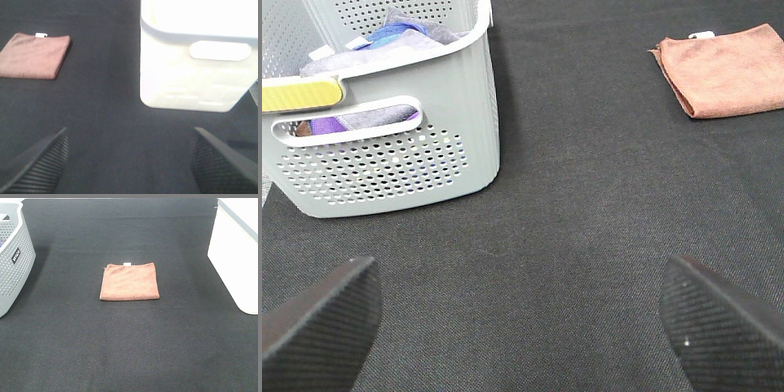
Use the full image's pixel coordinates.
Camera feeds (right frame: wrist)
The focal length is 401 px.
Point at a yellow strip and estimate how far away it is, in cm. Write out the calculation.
Pixel: (298, 97)
Edge pixels: (302, 78), (303, 109)
Size in pixels = √((303 − 302)² + (109 − 78)²) = 31 px
Physical size ≈ 2.2 cm
Distance from the camera = focal length × physical size / size in pixels = 401 × 2.2 / 31 = 28.5 cm
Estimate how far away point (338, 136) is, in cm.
33.1
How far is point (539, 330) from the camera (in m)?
0.343
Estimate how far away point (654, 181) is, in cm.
43.2
